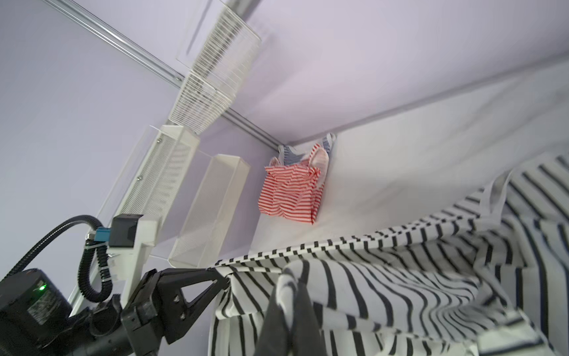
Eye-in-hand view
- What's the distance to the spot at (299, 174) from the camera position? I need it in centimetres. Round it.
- 62 centimetres
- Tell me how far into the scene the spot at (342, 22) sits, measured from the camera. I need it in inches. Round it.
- 16 inches
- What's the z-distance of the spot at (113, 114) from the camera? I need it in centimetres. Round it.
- 61 centimetres
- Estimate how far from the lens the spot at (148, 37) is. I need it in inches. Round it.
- 23 inches
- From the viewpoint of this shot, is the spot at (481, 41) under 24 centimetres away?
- no
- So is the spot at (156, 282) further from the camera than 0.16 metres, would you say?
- yes
